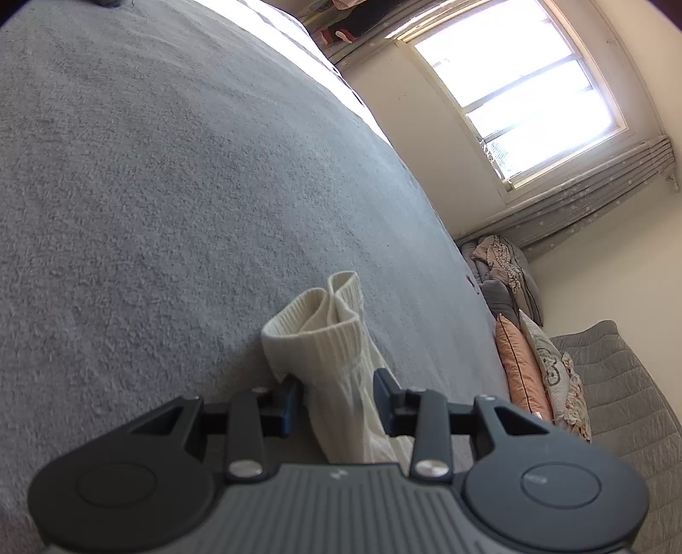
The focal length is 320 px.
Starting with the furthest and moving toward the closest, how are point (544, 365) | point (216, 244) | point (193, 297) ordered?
1. point (544, 365)
2. point (216, 244)
3. point (193, 297)

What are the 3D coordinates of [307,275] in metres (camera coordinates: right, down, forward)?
(-0.023, -0.018, 0.232)

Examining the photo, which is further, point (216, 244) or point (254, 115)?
point (254, 115)

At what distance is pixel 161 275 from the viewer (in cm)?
13.0

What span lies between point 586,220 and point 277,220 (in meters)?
2.646

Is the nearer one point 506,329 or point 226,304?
point 226,304

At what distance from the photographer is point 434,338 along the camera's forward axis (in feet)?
1.430

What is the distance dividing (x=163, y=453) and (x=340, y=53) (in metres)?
2.395

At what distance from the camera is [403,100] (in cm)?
193.1

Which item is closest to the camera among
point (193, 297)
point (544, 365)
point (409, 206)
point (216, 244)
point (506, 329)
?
point (193, 297)

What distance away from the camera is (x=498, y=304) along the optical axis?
5.412 ft

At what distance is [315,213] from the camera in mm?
297

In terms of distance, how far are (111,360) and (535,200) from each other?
244.1 centimetres

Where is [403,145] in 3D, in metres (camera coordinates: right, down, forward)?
(0.467, -1.111, 2.081)

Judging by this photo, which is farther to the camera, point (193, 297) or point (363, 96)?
point (363, 96)

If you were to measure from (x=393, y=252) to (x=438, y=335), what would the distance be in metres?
0.141

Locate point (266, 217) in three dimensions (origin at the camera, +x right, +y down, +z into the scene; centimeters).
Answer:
(-5.3, -6.0, 22.5)

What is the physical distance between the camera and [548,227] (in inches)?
79.07

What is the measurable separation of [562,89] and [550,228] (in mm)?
1180

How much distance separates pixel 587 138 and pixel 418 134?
1.487 meters

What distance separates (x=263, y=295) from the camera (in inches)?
7.29

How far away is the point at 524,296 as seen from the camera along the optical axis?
5.497 feet

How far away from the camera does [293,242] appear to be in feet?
0.778
